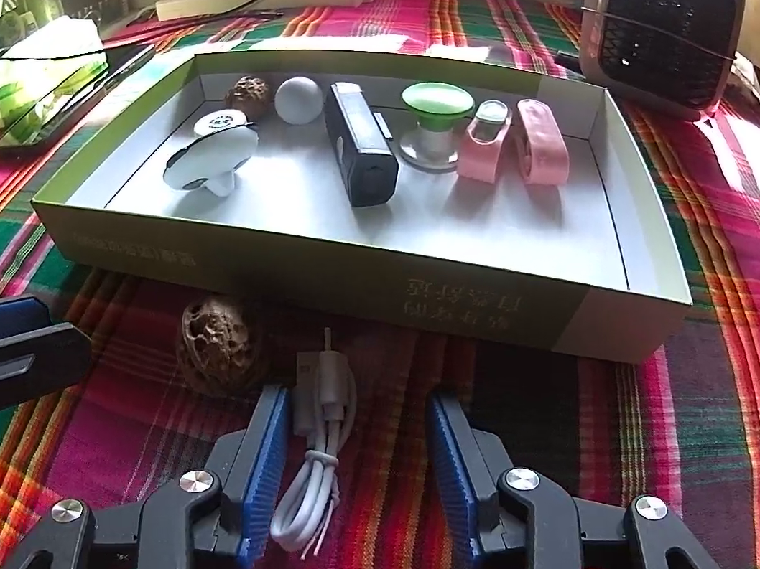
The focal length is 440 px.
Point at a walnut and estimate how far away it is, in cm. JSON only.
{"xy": [222, 359], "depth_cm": 11.7}
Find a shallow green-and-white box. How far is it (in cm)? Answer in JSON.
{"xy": [442, 272], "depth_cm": 11.9}
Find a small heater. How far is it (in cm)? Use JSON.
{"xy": [661, 6], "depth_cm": 19.2}
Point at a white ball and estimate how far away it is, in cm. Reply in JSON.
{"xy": [298, 100], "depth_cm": 21.6}
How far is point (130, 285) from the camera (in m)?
0.164
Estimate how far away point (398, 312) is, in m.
0.139
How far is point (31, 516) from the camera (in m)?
0.103
